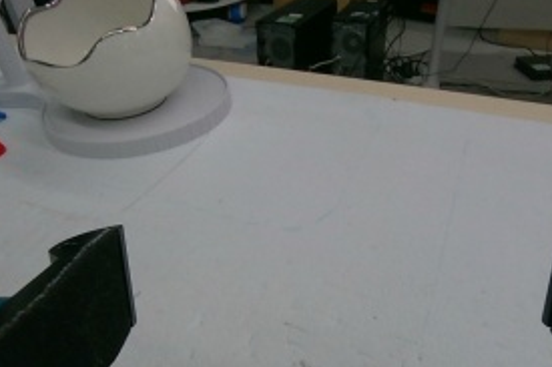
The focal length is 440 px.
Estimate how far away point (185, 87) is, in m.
0.41
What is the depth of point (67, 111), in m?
0.38
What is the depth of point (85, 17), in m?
0.39
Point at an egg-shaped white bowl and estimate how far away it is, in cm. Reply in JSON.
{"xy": [105, 39], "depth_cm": 30.3}
